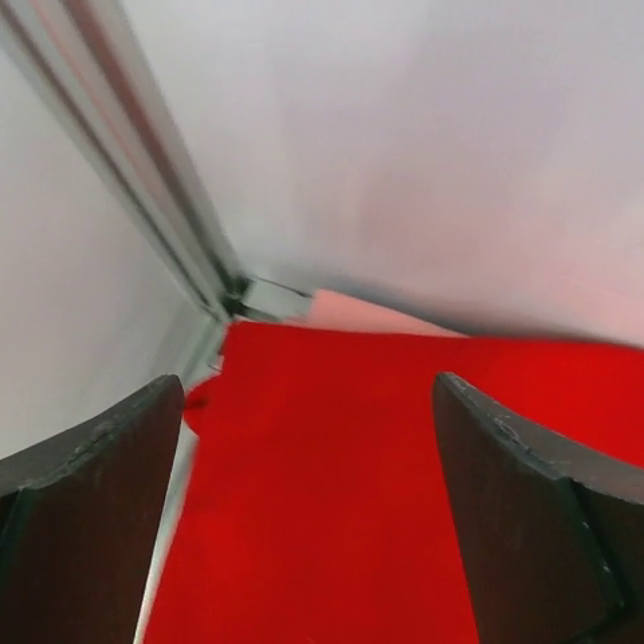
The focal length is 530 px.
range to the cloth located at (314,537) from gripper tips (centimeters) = 11.9
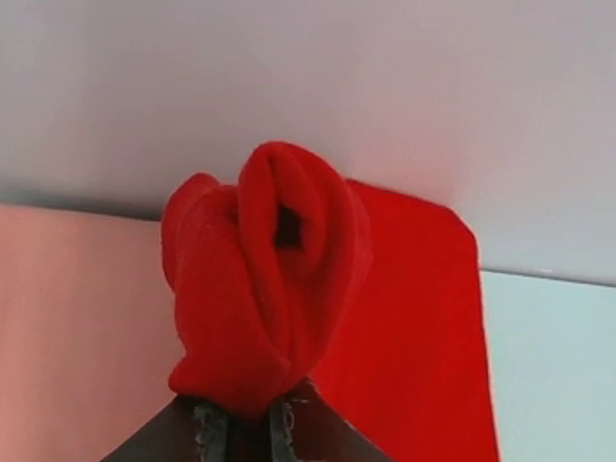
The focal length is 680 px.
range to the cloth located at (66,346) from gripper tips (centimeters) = 16.4
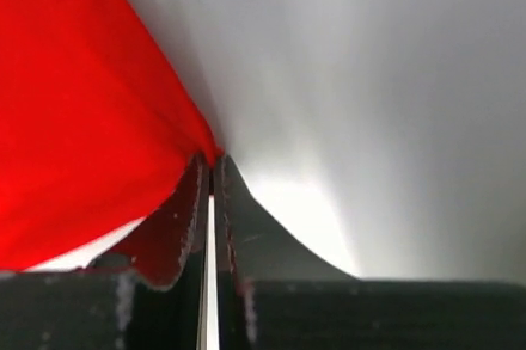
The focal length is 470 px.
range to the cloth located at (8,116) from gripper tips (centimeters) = 7.3
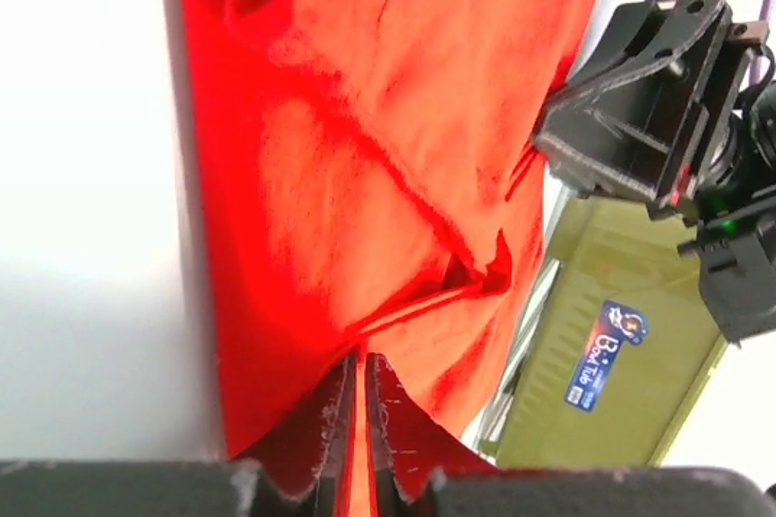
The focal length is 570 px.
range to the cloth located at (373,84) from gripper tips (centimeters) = 7.1
